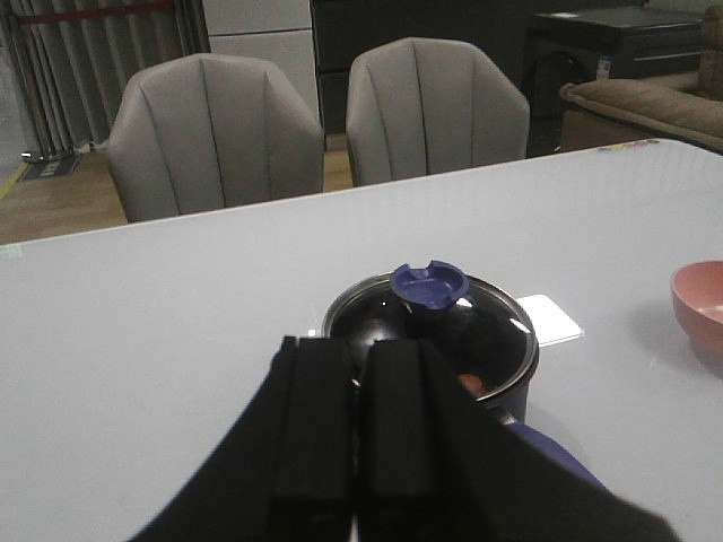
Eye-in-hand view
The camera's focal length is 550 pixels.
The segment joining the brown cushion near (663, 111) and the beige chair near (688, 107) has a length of 67 mm.
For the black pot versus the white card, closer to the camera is the black pot.
